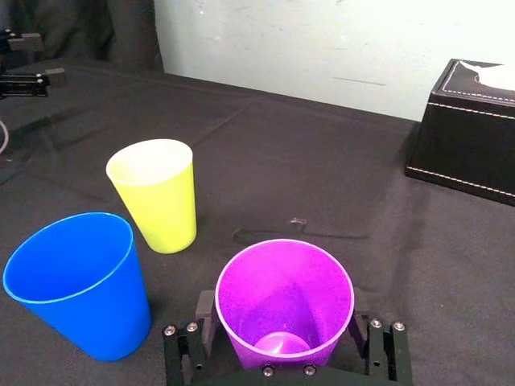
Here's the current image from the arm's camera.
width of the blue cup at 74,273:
3 inches
